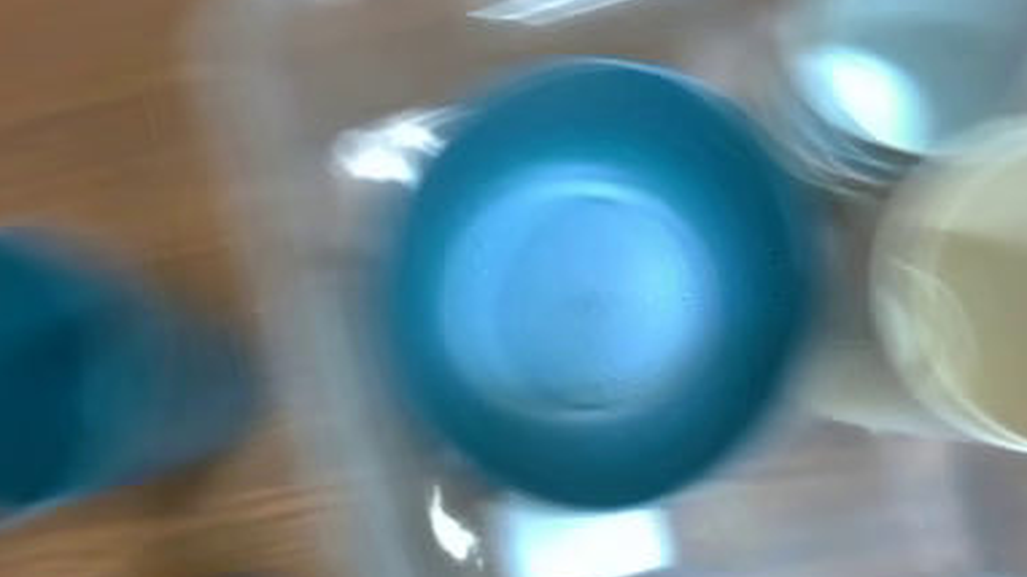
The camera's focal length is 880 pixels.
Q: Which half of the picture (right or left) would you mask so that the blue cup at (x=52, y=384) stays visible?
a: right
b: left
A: a
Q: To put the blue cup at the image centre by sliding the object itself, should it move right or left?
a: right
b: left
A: a
